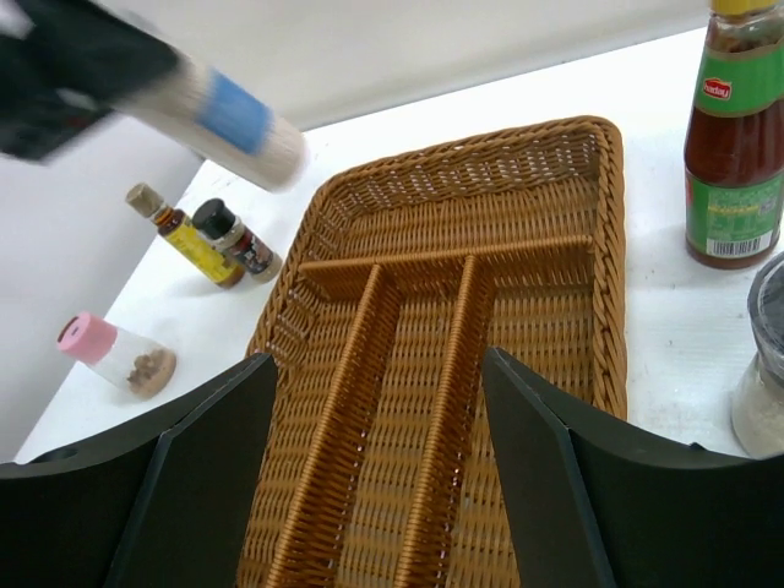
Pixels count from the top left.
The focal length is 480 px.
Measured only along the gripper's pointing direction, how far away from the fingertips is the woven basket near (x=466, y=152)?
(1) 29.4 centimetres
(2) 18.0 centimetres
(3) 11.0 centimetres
1
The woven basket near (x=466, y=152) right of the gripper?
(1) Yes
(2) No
1
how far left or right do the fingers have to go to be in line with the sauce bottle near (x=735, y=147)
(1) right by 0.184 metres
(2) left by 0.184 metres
1
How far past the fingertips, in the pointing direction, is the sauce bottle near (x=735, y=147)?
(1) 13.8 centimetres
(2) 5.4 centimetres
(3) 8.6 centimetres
1
